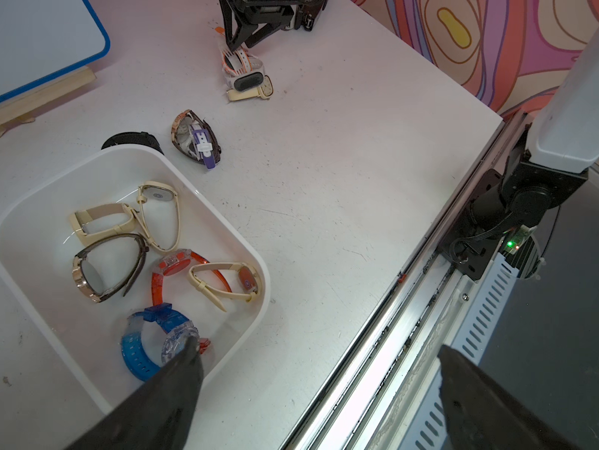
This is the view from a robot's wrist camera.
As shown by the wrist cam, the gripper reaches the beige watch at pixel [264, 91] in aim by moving up.
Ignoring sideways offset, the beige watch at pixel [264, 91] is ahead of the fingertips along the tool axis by 0.391 meters.
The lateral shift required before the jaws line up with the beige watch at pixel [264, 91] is 0.085 meters to the left.
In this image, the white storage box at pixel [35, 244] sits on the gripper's left.
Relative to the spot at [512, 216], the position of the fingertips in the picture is lower.
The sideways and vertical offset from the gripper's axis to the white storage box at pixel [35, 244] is 0.284 meters to the left and 0.045 meters down.
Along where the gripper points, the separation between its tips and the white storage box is 0.153 meters.
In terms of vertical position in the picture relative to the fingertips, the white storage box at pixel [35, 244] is further up.
